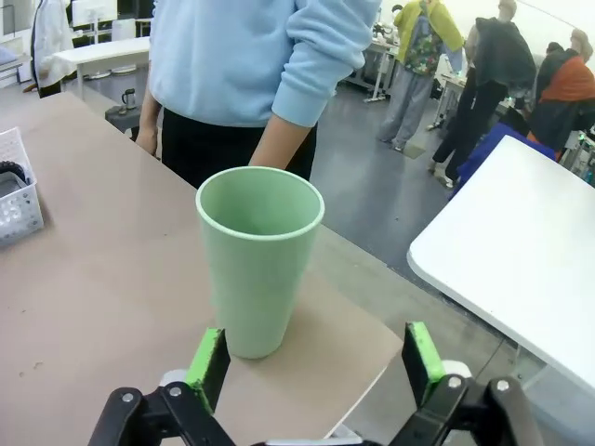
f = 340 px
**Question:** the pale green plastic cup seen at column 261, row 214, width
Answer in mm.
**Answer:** The span of the pale green plastic cup seen at column 261, row 214 from edge to edge is 72 millimeters.

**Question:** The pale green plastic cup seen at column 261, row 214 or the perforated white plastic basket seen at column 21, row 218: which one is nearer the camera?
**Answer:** Between the pale green plastic cup seen at column 261, row 214 and the perforated white plastic basket seen at column 21, row 218, the one more in the foreground is the pale green plastic cup.

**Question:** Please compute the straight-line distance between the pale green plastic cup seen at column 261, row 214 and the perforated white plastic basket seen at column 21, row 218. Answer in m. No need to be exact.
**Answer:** The distance separating the pale green plastic cup seen at column 261, row 214 and the perforated white plastic basket seen at column 21, row 218 is roughly 0.35 meters.

